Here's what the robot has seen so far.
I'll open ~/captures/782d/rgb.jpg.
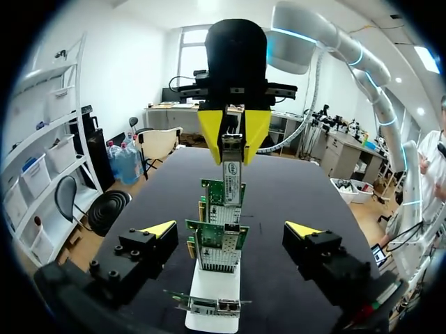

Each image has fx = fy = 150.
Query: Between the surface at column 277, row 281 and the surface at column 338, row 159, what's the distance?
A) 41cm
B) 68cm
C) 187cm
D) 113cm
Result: C) 187cm
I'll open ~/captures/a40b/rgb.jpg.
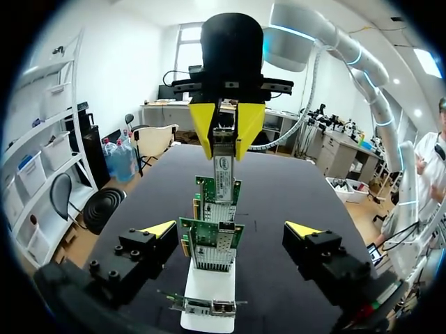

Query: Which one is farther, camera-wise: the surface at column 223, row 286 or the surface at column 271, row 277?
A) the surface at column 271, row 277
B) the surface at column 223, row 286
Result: A) the surface at column 271, row 277
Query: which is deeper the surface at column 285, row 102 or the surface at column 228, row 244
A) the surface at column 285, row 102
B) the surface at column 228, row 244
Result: A) the surface at column 285, row 102
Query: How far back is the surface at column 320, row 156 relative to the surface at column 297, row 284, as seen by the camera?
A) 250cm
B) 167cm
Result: B) 167cm
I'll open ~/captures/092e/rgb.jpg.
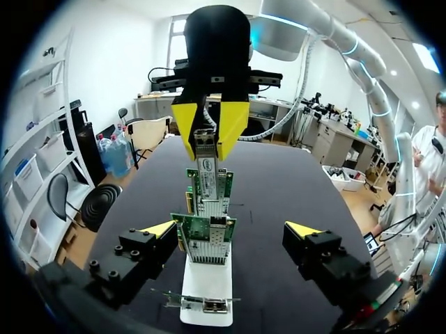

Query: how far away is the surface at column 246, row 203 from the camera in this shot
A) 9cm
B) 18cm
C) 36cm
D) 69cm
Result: C) 36cm
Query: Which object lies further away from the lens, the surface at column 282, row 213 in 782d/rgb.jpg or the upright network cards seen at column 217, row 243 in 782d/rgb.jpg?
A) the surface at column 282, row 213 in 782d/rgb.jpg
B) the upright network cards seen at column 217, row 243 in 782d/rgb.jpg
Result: A) the surface at column 282, row 213 in 782d/rgb.jpg
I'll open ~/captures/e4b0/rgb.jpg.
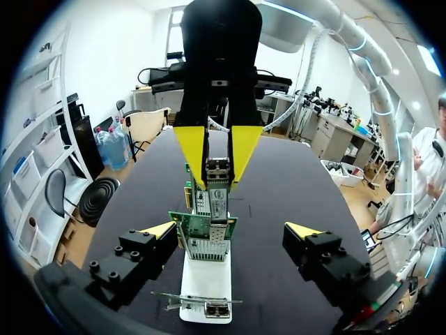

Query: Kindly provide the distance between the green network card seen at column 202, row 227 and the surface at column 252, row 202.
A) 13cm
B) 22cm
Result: B) 22cm
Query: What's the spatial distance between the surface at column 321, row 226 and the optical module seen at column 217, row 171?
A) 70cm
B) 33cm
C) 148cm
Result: B) 33cm
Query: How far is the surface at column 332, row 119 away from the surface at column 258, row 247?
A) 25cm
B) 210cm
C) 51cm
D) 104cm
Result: B) 210cm
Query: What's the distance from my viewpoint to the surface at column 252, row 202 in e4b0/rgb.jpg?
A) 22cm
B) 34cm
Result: B) 34cm
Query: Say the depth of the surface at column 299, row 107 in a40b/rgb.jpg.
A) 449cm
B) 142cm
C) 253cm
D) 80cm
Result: C) 253cm
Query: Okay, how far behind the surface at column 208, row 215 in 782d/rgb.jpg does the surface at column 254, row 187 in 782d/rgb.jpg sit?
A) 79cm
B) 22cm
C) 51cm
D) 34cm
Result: B) 22cm
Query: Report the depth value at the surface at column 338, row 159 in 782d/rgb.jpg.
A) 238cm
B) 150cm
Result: B) 150cm
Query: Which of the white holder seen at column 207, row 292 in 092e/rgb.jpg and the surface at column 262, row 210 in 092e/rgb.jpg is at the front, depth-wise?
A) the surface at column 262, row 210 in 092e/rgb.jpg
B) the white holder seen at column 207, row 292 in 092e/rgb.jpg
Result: B) the white holder seen at column 207, row 292 in 092e/rgb.jpg
